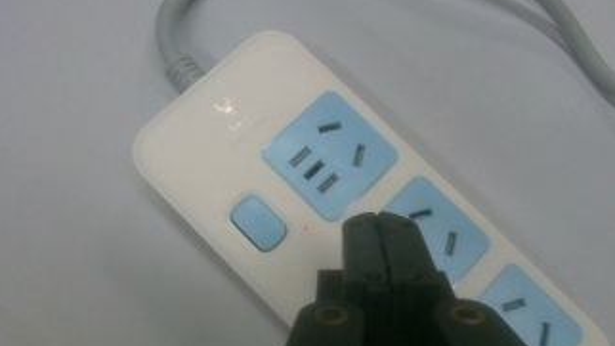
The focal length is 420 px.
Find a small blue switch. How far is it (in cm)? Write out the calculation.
Location: (254, 216)
Opposite edges: (239, 204), (278, 243)
Size in the image = sqrt((278 - 239)^2 + (243 - 204)^2) = 55 px
True size ≈ 1.8 cm
Distance = focal length * true size / size in the image = 420 * 1.8 / 55 = 13.7 cm
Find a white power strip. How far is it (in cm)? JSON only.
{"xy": [270, 157], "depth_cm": 13.6}
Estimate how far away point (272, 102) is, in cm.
13.9
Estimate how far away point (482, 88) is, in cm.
18.0
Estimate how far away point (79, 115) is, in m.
0.161
